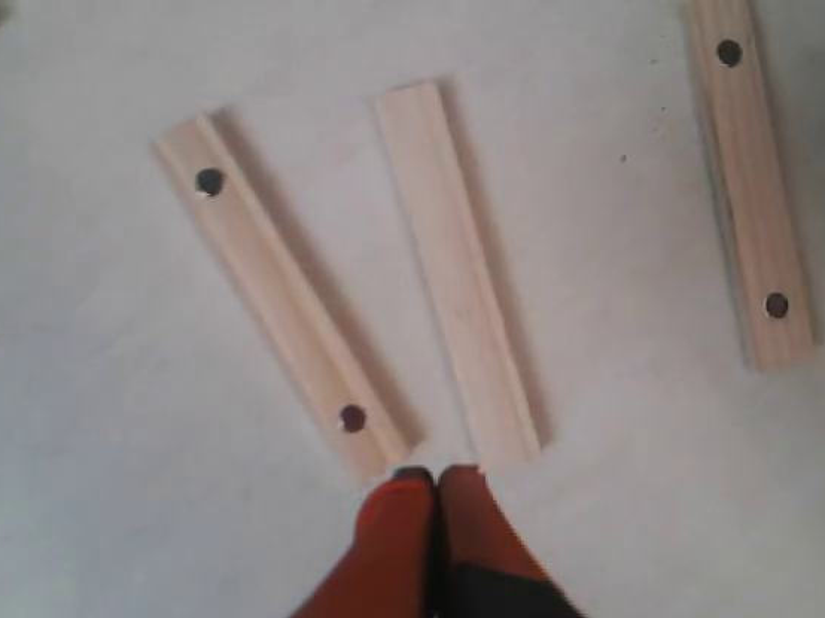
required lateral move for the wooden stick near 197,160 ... left
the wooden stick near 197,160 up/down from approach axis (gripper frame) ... 0.043 meters up
